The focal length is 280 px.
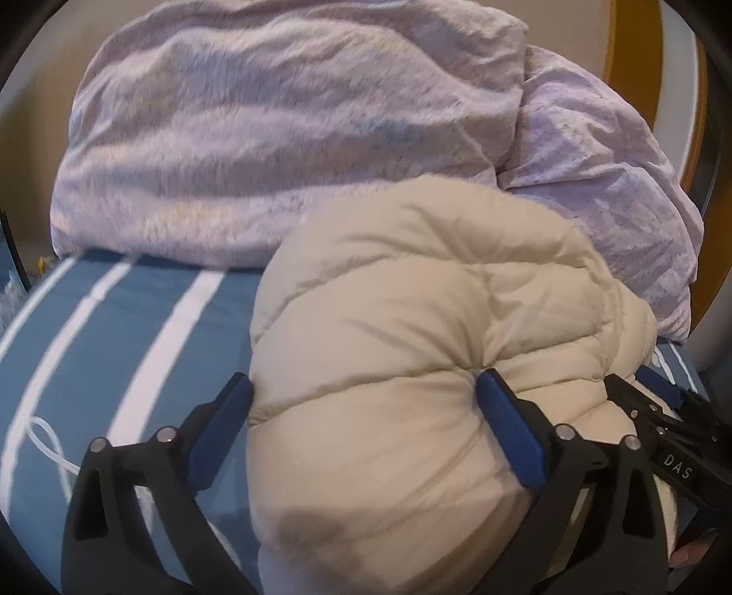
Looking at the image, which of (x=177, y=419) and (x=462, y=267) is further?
(x=177, y=419)

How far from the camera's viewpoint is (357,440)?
7.9 cm

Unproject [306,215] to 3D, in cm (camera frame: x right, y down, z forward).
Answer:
(-5.2, -7.5, 24.2)

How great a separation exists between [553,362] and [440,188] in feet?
0.347

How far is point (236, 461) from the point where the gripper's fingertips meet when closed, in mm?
97

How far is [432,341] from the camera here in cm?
10.1

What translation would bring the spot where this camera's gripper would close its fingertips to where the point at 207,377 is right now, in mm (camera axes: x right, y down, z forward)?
(-111, 20, 42)

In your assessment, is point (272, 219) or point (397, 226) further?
point (272, 219)

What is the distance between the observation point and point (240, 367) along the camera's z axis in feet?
0.607

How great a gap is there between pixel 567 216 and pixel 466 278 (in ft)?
0.819

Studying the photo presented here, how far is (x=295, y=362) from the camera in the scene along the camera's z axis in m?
0.101

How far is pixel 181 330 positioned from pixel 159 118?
0.759ft

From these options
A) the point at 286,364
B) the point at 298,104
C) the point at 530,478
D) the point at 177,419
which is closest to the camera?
the point at 530,478

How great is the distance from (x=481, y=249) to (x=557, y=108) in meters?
0.268

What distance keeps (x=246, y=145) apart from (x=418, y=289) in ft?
0.708

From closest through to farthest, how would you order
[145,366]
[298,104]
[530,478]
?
1. [530,478]
2. [145,366]
3. [298,104]

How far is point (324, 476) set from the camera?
74 millimetres

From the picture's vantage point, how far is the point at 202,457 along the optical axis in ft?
0.216

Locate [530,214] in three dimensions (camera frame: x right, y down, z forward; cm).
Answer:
(9.7, -4.9, 13.8)

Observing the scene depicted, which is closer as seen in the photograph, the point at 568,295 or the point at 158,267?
the point at 568,295

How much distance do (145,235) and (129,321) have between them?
0.314 ft

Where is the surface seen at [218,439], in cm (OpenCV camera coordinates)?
(-4.9, 4.7, 7.8)

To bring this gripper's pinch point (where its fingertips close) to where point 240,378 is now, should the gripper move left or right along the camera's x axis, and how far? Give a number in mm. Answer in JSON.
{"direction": "left", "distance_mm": 50}

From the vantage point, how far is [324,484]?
72 millimetres

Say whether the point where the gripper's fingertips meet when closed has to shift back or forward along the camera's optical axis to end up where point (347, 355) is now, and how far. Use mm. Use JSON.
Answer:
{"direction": "back", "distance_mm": 36}

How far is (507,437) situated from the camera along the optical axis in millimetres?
81

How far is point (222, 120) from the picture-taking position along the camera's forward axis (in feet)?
0.676
